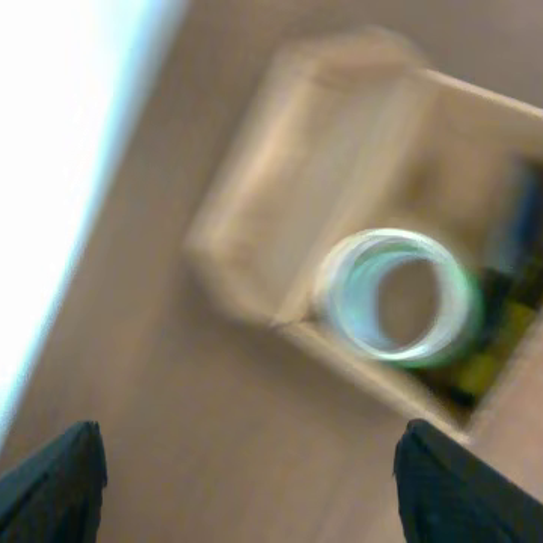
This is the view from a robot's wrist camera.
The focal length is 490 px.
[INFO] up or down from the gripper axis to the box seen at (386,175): down
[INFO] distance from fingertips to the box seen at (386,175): 0.333m
